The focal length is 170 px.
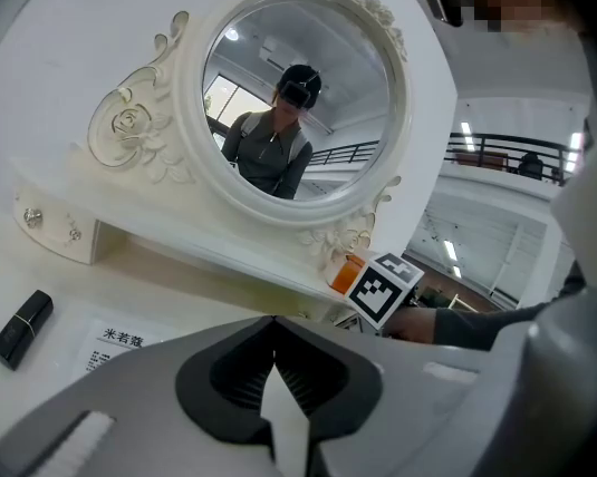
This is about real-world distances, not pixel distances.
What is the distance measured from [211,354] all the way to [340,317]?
12.62 inches

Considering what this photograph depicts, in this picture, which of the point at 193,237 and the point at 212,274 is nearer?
the point at 193,237

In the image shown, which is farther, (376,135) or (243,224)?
(376,135)

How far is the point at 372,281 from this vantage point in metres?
0.204

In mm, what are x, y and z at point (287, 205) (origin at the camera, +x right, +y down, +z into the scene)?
(-21, -63, 317)

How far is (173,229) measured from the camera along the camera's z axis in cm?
17.7

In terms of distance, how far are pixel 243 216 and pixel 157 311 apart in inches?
8.06

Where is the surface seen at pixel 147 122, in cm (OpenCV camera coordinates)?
(-22.4, -18.3, 16.4)

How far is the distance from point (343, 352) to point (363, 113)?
16.525ft

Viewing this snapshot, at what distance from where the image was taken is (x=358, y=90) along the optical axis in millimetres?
3114

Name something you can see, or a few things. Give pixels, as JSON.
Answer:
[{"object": "ornate round mirror", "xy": [296, 100]}, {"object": "black lipstick", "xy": [21, 328]}]

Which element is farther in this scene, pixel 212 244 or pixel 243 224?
pixel 243 224

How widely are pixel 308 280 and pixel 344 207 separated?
18.0 centimetres

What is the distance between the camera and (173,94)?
0.539ft

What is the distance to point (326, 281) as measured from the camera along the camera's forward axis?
14.00 inches

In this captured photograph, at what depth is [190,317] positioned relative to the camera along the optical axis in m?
0.179

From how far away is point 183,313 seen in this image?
0.176m

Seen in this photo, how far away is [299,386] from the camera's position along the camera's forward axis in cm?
7.9
